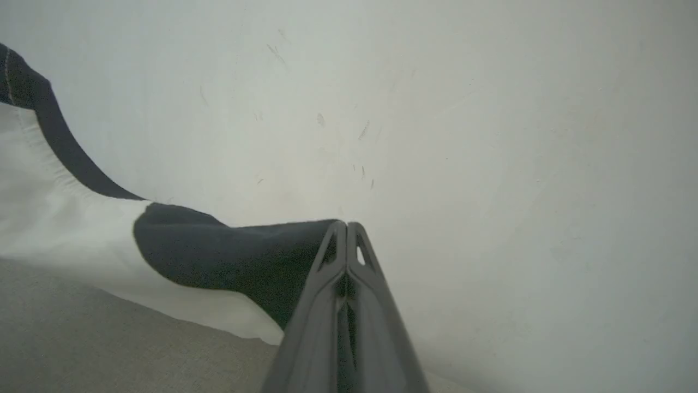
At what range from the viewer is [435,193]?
35.5 cm

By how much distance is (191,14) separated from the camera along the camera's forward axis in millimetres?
370

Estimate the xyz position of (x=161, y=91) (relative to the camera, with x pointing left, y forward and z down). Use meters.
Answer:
(0.307, 0.440, -0.174)

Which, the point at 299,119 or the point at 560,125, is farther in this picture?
the point at 299,119

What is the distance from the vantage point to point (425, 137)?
0.33 metres

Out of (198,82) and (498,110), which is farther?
(198,82)

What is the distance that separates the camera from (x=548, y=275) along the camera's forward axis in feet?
1.14

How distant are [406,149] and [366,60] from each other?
0.387ft

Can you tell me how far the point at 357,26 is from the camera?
311mm

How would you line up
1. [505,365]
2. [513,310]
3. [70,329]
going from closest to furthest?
[70,329], [513,310], [505,365]

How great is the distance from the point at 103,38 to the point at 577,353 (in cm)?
90.5

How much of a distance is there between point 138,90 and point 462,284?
0.62 m

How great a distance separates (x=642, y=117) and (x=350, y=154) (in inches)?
12.47

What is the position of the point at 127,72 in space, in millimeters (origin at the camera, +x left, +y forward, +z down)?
(375, 447, -212)

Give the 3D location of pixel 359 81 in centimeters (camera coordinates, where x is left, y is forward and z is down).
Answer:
(-1.6, 33.3, -14.2)

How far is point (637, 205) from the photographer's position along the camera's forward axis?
284mm

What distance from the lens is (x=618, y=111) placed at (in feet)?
0.85

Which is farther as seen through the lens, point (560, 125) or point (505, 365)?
point (505, 365)

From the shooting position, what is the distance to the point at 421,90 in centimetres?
31.4

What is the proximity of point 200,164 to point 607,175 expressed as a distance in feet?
1.89

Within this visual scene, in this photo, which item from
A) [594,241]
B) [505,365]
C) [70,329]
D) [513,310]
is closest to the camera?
[70,329]

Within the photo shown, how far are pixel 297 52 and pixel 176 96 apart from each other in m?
0.23

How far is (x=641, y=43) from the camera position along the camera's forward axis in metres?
0.23
